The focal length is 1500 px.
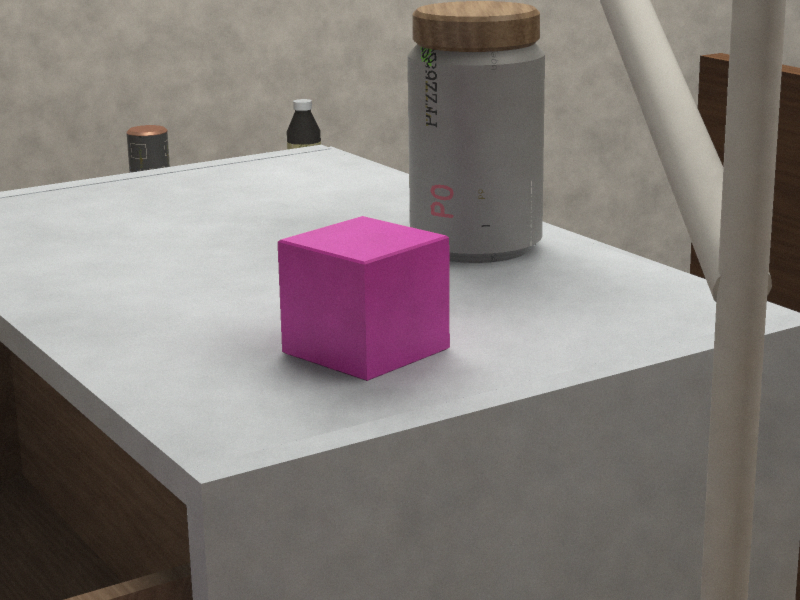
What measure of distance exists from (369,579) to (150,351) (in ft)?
0.431

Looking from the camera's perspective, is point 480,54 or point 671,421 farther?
point 480,54

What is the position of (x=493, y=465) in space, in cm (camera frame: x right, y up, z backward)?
(3.2, -5.7, -51.9)

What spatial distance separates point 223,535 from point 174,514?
0.176 m

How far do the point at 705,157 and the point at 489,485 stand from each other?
18.2 centimetres

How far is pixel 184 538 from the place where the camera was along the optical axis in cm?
63.2

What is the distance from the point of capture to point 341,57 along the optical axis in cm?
323.6

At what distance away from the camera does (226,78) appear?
320.5 centimetres

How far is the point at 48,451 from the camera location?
77.9 cm

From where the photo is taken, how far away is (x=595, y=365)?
547mm

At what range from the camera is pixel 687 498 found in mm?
576

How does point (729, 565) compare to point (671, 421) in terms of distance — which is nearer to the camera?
point (729, 565)

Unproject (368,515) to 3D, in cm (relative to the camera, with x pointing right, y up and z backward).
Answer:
(-1.0, -7.1, -49.5)

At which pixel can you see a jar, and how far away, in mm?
(477, 127), 647 mm

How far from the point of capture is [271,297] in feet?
2.068

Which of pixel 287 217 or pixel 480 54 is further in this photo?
pixel 287 217

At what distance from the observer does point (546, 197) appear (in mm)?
3419

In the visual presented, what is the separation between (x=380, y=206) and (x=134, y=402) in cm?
27.4
